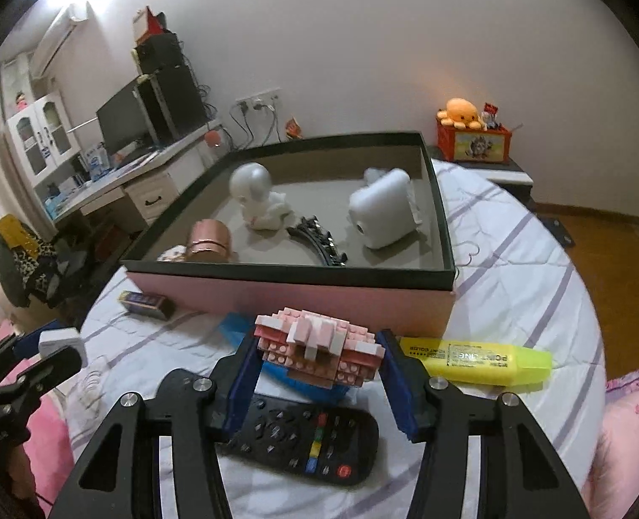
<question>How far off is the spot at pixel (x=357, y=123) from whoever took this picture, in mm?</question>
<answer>It's roughly 1134mm from the lens.</answer>
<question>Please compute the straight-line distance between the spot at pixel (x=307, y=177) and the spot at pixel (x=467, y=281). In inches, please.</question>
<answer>9.4in</answer>
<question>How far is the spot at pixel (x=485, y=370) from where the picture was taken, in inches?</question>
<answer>The depth is 4.4in.</answer>
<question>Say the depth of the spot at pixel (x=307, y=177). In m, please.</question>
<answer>Roughly 0.333m from the viewpoint.</answer>
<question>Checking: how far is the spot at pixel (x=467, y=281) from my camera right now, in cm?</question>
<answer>Roughly 17.1cm from the viewpoint.</answer>
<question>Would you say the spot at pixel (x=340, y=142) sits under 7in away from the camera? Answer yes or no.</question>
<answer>No.</answer>
